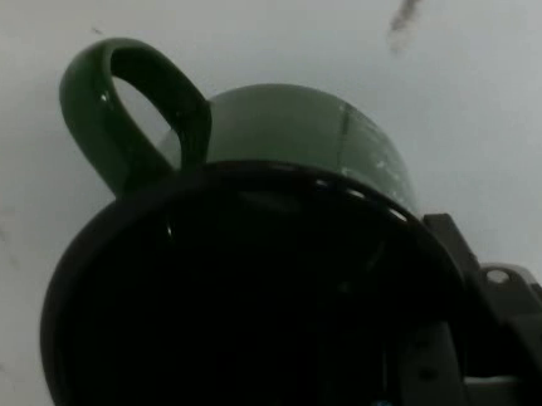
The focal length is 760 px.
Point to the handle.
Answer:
[123, 117]

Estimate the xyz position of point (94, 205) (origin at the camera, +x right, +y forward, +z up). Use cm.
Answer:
(-6.7, 29.3, -0.1)

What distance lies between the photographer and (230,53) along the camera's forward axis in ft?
0.91

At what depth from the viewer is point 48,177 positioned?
11.59 inches

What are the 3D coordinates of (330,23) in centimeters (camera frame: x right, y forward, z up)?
(2.1, 27.1, 6.5)

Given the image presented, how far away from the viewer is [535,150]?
26.7cm

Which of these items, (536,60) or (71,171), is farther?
(71,171)

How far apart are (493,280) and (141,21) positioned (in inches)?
7.06

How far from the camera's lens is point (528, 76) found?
264mm

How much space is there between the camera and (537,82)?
264 millimetres

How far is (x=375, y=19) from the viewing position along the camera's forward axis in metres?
0.27

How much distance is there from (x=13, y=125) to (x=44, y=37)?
0.117 ft

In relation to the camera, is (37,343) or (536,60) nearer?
(536,60)

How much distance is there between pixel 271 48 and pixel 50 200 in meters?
0.10

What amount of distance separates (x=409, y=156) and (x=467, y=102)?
0.03 meters

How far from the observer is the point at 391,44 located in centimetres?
26.9

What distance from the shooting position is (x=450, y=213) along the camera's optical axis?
274mm

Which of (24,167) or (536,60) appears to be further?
(24,167)
